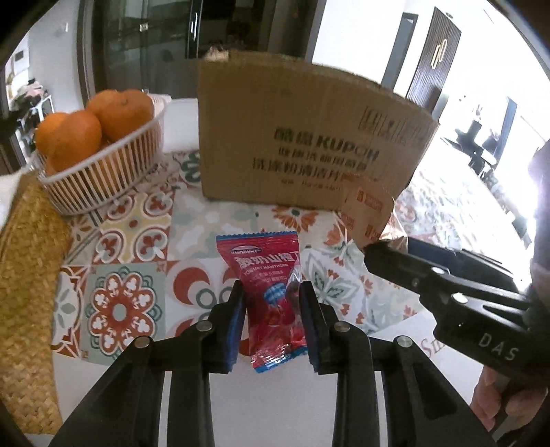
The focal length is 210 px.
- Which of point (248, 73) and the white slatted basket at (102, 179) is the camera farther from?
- the white slatted basket at (102, 179)
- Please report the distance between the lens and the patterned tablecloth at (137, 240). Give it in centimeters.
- 18.4 centimeters
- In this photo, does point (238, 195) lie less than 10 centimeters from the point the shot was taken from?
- nope
